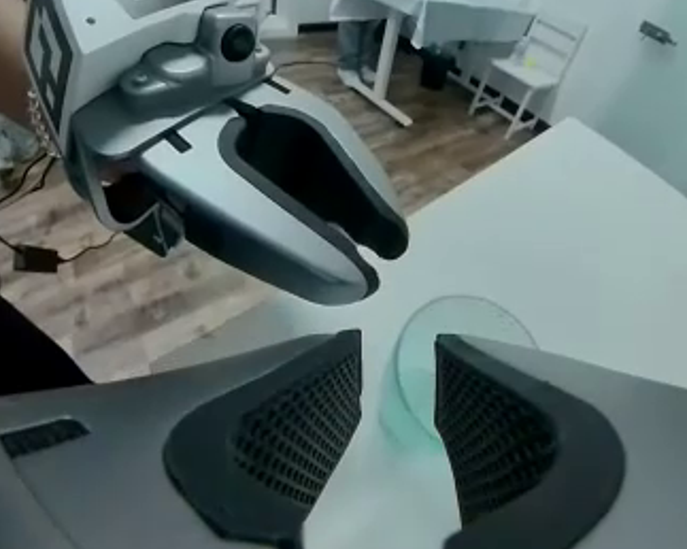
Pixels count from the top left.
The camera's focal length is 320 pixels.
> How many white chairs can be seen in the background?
There is one white chair in the background.
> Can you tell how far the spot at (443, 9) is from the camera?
1.07m.
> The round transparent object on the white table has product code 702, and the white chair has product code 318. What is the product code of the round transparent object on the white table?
It is 702.
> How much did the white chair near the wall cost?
The photo can't tell us what the chair cost.
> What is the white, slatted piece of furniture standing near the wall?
It is a chair.
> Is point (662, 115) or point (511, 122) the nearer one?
Point (662, 115).
